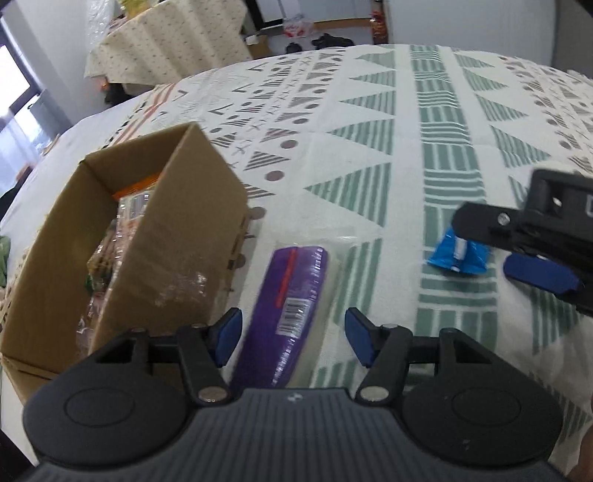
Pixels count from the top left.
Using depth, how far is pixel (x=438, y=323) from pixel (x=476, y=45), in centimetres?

Somewhere around 153.9 centimetres.

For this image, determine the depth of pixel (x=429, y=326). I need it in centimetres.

Approximately 14.3 centimetres.

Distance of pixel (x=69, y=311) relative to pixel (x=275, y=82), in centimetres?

My estimate is 43.8 centimetres.

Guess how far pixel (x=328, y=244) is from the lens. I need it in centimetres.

19.4 centimetres from the camera.

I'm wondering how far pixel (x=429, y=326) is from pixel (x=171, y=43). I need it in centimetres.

I get 89.9 centimetres.

